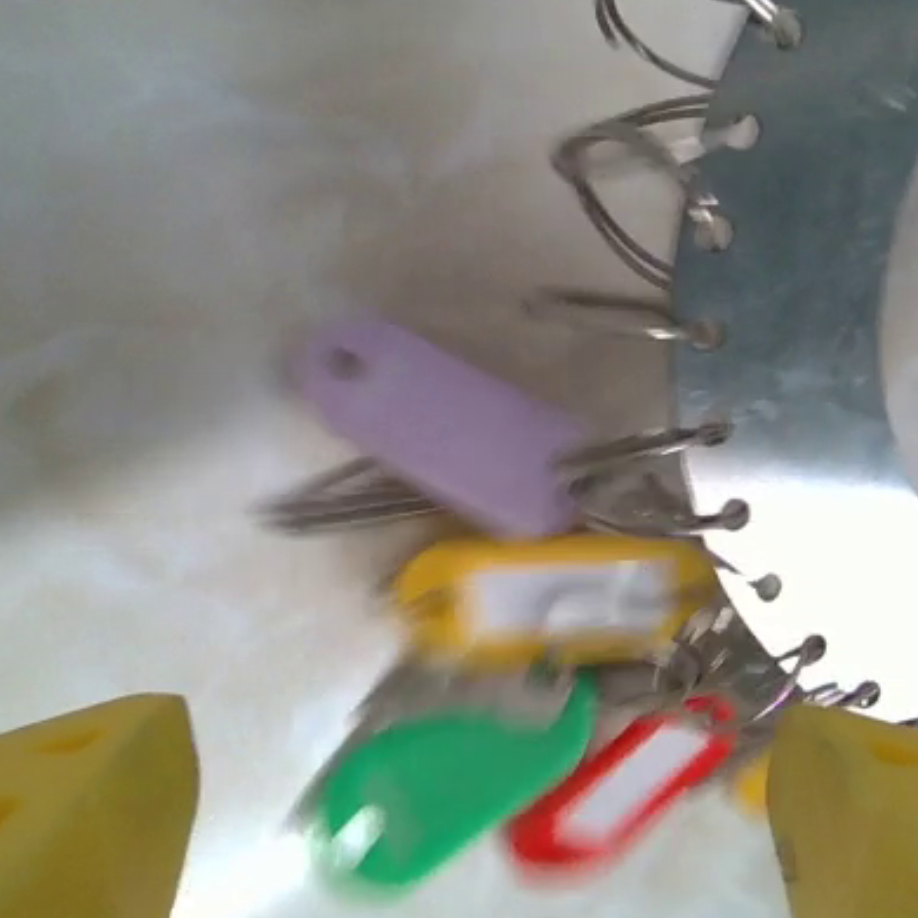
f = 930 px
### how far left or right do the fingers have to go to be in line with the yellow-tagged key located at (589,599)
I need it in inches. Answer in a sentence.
The horizontal offset in the image from the tool tip to the yellow-tagged key located at (589,599) is 0.6 inches to the right.

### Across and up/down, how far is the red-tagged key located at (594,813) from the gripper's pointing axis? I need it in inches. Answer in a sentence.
The alignment correction needed for the red-tagged key located at (594,813) in the end effector's frame is 0.8 inches to the right and 2.4 inches down.

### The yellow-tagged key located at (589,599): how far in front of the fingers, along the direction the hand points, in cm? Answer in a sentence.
The forward offset of the yellow-tagged key located at (589,599) from the gripper's fingertips along the tool axis is 4.1 centimetres.

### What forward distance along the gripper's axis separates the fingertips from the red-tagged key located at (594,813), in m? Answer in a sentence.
Projected onto the approach axis, the distance from the fingertips to the red-tagged key located at (594,813) comes to 0.044 metres.

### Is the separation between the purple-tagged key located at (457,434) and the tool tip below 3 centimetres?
No.

